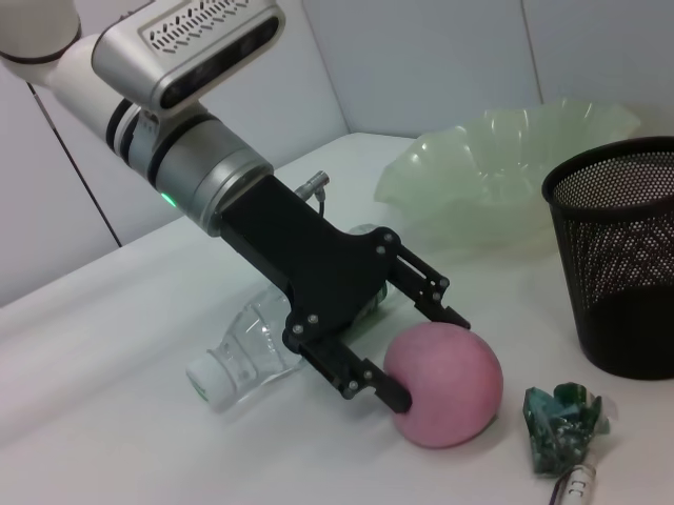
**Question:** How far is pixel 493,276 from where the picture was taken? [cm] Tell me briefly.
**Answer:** Relative to the camera, pixel 493,276 sits at a depth of 48.1cm.

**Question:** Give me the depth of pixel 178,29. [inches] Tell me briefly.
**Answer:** Pixel 178,29 is at a depth of 11.6in.

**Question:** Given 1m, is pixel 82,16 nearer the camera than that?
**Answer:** Yes

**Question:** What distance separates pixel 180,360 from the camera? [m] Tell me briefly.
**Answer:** From where the picture was taken, pixel 180,360 is about 0.530m away.

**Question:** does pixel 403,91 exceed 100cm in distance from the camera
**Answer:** No

